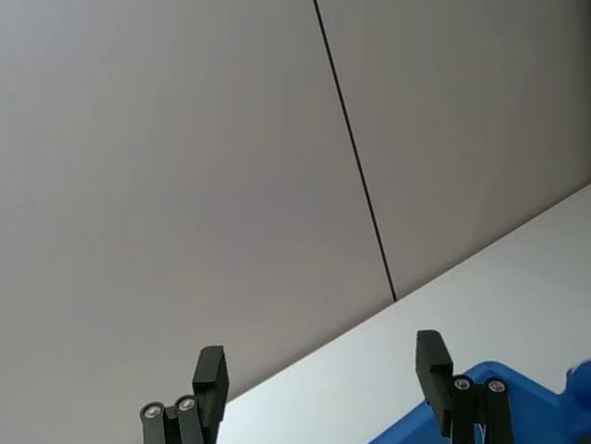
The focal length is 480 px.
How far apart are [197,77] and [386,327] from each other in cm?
34.5

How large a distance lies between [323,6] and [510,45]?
0.28m

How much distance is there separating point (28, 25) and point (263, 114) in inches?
8.64

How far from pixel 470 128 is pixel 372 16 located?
0.20m

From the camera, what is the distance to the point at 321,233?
0.55 metres

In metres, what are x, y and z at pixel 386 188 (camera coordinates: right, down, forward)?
(0.111, -0.040, 0.573)

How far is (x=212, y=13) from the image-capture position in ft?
1.46

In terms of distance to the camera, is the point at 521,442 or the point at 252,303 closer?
the point at 521,442

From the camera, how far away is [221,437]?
47.3cm

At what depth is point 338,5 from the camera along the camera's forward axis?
49.8cm

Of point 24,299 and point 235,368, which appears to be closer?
point 24,299

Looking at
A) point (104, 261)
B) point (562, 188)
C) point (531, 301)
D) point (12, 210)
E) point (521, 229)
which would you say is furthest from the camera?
point (562, 188)

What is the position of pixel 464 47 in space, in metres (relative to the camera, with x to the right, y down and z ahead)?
(0.214, -0.220, 0.581)

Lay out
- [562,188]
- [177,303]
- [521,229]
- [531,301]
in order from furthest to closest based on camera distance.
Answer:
[562,188], [521,229], [531,301], [177,303]

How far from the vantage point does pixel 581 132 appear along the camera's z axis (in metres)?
0.71

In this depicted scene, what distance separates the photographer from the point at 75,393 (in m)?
0.46

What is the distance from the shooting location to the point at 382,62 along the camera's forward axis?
53.6 centimetres

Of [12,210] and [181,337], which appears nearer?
[12,210]

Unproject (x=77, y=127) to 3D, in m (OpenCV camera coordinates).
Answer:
(-0.191, -0.083, 0.415)

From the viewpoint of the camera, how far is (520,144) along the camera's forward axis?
0.66m

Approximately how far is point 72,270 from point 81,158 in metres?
0.10

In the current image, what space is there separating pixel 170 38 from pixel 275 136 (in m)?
0.14

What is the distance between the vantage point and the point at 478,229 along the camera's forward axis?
2.146ft
